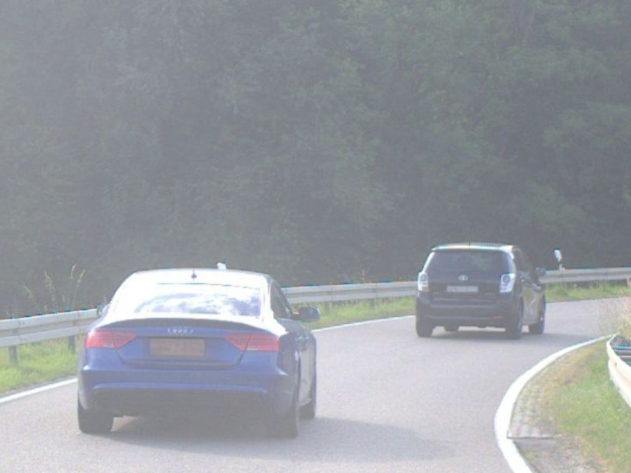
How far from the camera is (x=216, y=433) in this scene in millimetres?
25185

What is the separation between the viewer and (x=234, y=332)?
75.7ft

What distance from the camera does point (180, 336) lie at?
23089mm

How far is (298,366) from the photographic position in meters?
23.2

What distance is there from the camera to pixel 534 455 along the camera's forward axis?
2379cm

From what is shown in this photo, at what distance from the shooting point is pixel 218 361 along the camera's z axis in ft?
76.2

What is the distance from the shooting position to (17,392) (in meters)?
30.4

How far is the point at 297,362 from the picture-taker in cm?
2324

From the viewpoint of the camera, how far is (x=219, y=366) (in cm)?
2295
